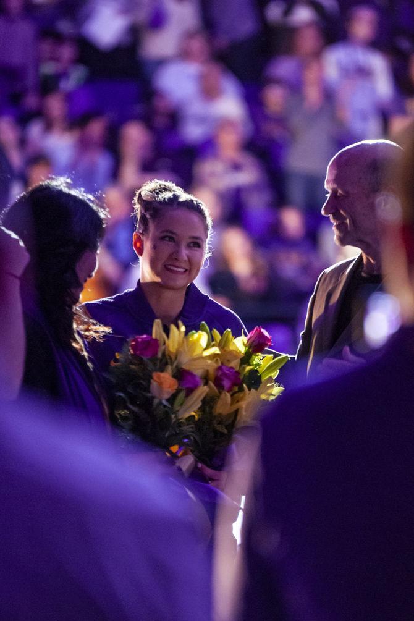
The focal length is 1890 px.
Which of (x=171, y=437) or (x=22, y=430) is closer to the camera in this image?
(x=22, y=430)

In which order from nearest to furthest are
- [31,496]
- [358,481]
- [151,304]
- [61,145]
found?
[358,481]
[31,496]
[151,304]
[61,145]

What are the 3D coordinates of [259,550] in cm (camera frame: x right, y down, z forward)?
(5, 23, 184)

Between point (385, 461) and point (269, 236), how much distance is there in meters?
15.0

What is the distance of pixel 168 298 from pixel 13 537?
149 inches

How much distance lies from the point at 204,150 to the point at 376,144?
10.9 metres

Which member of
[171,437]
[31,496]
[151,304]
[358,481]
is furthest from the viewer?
[151,304]

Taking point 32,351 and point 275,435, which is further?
point 32,351

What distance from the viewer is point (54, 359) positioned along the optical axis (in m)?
3.89

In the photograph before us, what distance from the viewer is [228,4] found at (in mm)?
17672

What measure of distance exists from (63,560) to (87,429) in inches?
52.5

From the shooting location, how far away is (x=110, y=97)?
17156mm

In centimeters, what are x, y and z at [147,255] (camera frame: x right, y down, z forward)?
(-19, -18, 608)

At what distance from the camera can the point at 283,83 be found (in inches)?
695

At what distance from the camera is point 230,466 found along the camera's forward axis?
4773 mm

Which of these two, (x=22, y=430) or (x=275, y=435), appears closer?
(x=275, y=435)

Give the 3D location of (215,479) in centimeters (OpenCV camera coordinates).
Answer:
(2, 43, 476)

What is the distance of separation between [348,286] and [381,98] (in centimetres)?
1205

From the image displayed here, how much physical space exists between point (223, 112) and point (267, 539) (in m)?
15.7

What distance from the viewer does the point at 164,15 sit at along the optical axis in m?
17.4

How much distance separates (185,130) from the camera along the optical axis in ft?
56.9

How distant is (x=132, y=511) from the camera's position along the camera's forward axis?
227 cm

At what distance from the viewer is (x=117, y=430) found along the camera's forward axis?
455cm
